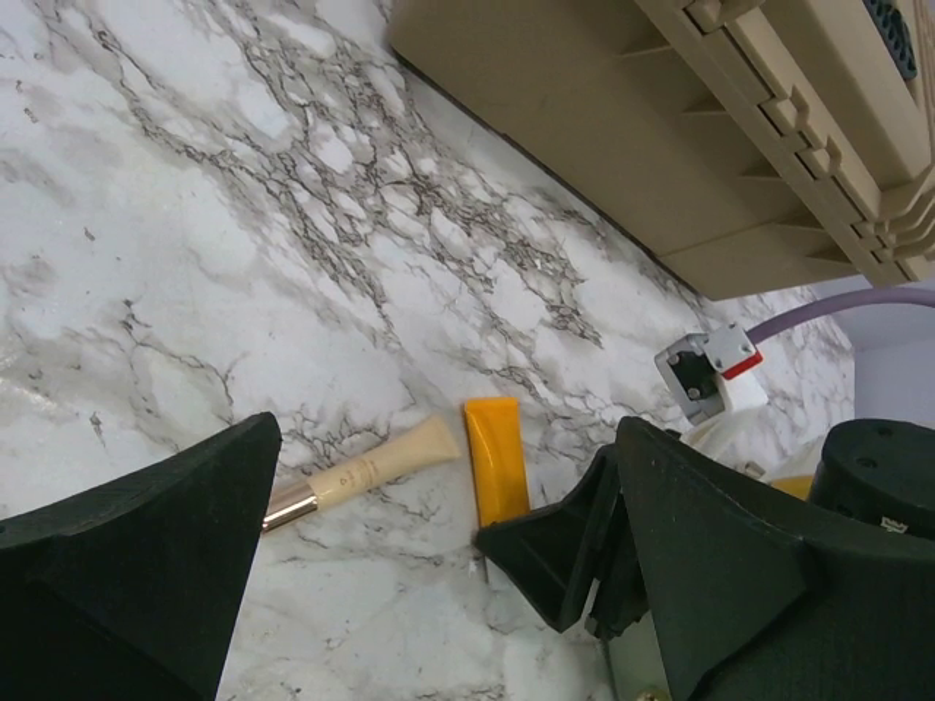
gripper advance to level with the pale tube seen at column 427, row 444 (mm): 93
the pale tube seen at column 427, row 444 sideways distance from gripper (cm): left 2
